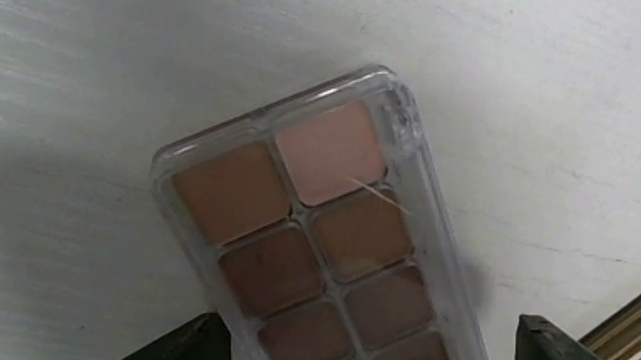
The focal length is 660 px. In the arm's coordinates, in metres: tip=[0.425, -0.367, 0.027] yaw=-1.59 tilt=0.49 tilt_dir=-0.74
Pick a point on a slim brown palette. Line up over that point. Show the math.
Slim brown palette: pixel (302, 205)
Going straight down, the gripper lands at: (359, 309)
Offset right in the image: about -0.012 m
Offset up in the image: about 0.029 m
Image right, in the arm's axes = (cos(yaw), sin(yaw)) = (cos(-1.59), sin(-1.59)) = (-0.019, -1.000)
Image up, in the arm's axes = (-sin(yaw), cos(yaw)) = (1.000, -0.019)
Move = offset right * image right + offset up * image up = -0.012 * (-0.019, -1.000) + 0.029 * (1.000, -0.019) = (0.029, 0.011) m
Goal = tip + move = (0.425, -0.367) + (0.029, 0.011) = (0.454, -0.356) m
Distance to move = sqrt(0.029^2 + 0.011^2) = 0.031 m
Lined up already (within 0.02 m)? 0.031 >= 0.02, so no
